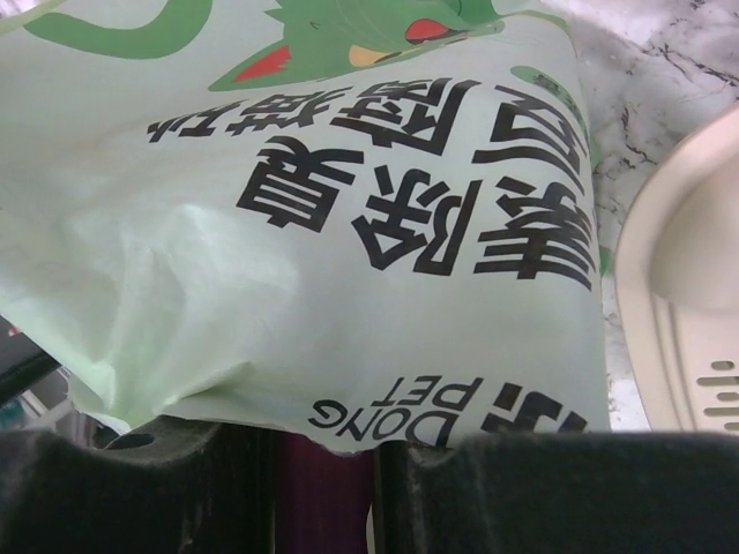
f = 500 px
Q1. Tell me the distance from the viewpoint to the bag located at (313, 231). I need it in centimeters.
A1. 9.4 cm

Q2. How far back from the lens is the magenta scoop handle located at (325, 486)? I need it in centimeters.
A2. 9.0 cm

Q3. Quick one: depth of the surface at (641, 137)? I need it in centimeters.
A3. 23.6 cm

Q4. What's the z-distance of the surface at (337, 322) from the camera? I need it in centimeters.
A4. 8.6 cm

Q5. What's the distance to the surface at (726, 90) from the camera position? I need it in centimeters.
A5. 21.2 cm

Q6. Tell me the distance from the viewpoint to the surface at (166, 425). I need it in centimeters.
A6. 8.0 cm

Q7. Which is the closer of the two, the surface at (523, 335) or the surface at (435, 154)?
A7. The surface at (523, 335)

